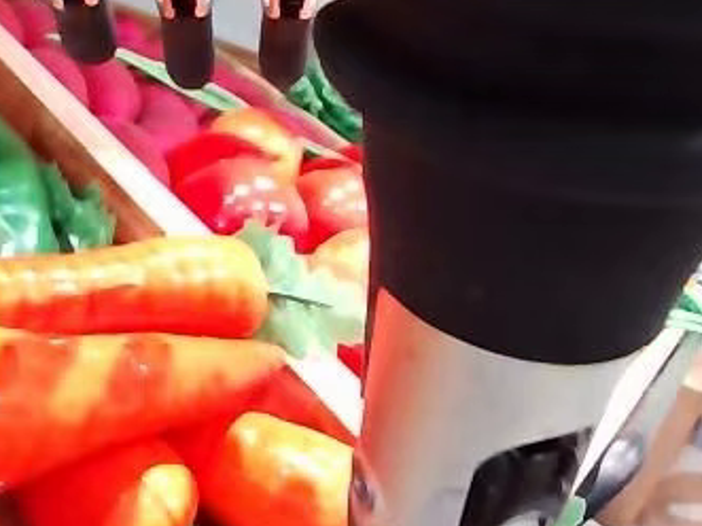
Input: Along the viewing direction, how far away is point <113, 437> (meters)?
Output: 0.16 meters
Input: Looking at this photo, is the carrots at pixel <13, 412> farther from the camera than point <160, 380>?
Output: no
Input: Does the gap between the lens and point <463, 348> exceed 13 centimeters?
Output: no
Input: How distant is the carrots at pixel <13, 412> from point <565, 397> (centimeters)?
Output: 12 centimeters
